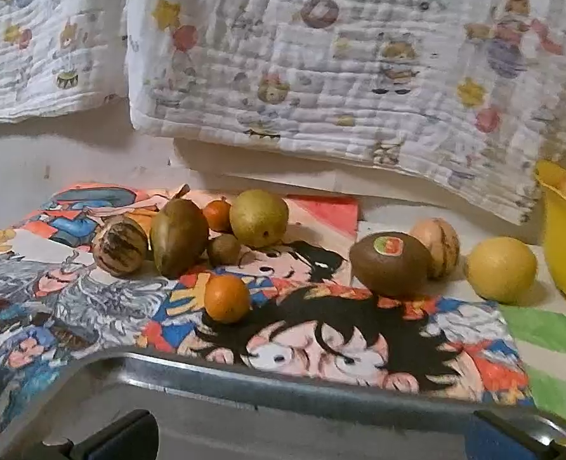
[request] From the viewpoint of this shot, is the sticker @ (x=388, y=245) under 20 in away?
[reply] yes
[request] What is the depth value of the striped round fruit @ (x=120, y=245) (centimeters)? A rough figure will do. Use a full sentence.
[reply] The striped round fruit @ (x=120, y=245) appears at a camera distance of 37 cm.
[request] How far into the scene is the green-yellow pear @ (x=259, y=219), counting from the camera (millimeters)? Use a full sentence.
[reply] The estimated depth of the green-yellow pear @ (x=259, y=219) from the camera is 425 mm.
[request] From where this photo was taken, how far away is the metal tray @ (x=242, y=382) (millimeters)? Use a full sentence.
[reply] The range from the camera to the metal tray @ (x=242, y=382) is 259 mm.
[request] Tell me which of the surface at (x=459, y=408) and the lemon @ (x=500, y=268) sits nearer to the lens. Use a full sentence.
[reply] Between the surface at (x=459, y=408) and the lemon @ (x=500, y=268), the one that comes first in depth is the surface at (x=459, y=408).
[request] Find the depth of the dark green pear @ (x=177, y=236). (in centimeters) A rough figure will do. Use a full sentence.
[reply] Along the camera's viewing axis, the dark green pear @ (x=177, y=236) is 39 cm out.
